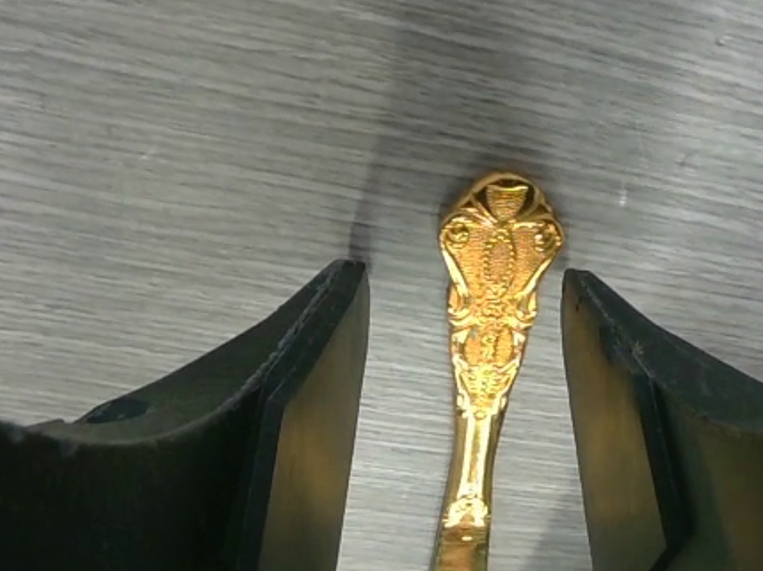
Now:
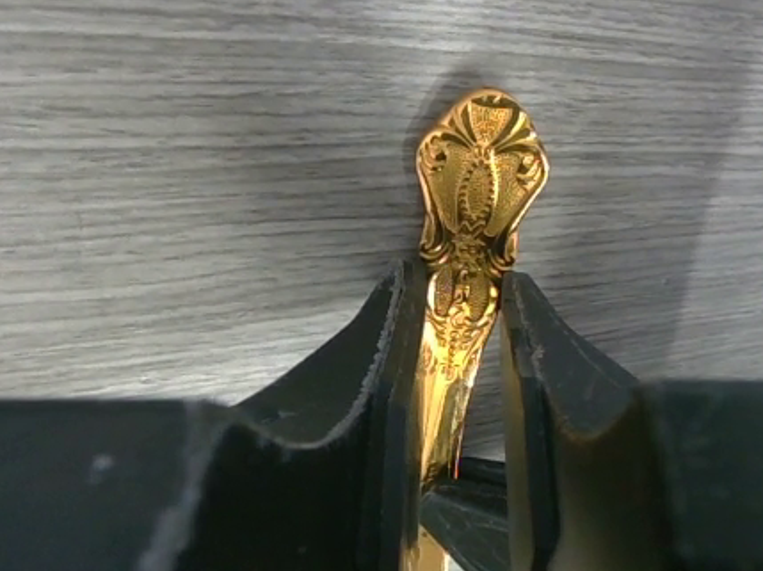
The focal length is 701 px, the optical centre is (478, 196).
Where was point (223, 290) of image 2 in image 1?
[226, 223]
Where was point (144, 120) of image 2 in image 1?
[170, 56]
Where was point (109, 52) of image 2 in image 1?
out of view
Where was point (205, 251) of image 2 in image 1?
[213, 185]
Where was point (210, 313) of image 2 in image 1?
[213, 241]
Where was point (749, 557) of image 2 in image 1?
on the gripper
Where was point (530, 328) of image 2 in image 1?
on the gripper
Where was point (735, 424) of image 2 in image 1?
on the gripper
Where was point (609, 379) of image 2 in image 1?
on the gripper
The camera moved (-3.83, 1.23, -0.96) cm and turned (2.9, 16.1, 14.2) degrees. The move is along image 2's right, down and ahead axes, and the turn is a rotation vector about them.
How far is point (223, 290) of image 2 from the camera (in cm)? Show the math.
Same point in image 1: (226, 223)
Lens distortion: small
With the camera's turn undone = (226, 223) rotated by (-2.9, -16.1, -14.2) degrees = (-6, 364)
Disparity in x = -6 − 223 = -229 px
Pixels from centre = -6 − 478 = -484 px
Depth = (focal length × move right − pixels from centre × move ahead) ÷ disparity = (701 × (-3.83) − (-484) × (-0.96)) ÷ (-229) = (-2684.83 − 464.64) ÷ (-229) = -3149.47 ÷ (-229) = 13.8 cm
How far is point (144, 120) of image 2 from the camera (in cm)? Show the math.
Same point in image 1: (170, 56)
Lens distortion: small
With the camera's turn undone = (170, 56) rotated by (-2.9, -16.1, -14.2) degrees = (-129, 191)
Disparity in x = -129 − 144 = -273 px
Pixels from centre = -129 − 478 = -607 px
Depth = (focal length × move right − pixels from centre × move ahead) ÷ disparity = (701 × (-3.83) − (-607) × (-0.96)) ÷ (-273) = (-2684.83 − 582.72) ÷ (-273) = -3267.55 ÷ (-273) = 12.0 cm
